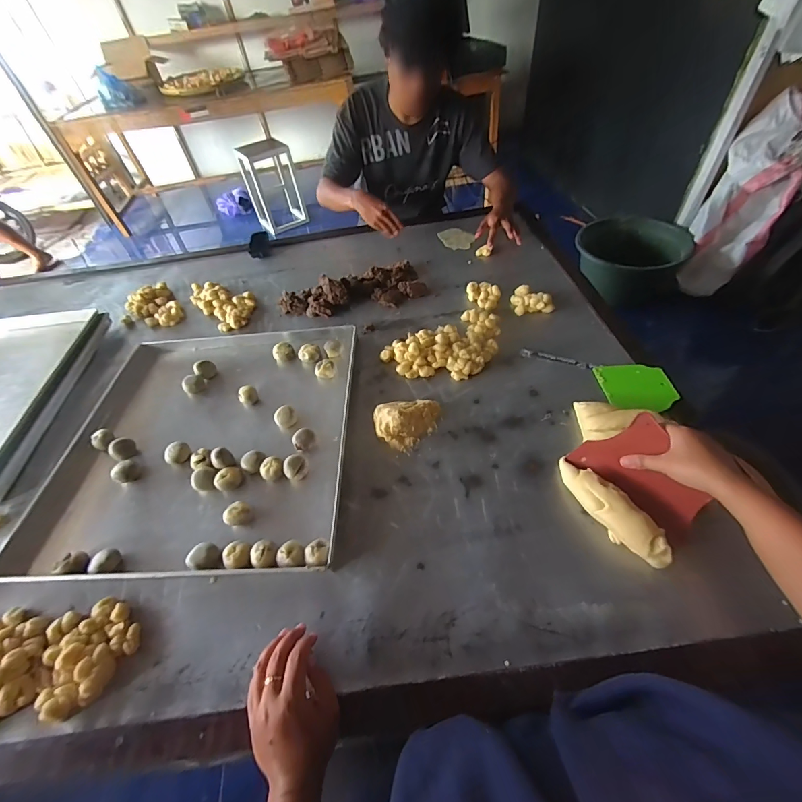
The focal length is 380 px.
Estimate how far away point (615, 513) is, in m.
0.504
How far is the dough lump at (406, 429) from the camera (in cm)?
65.9
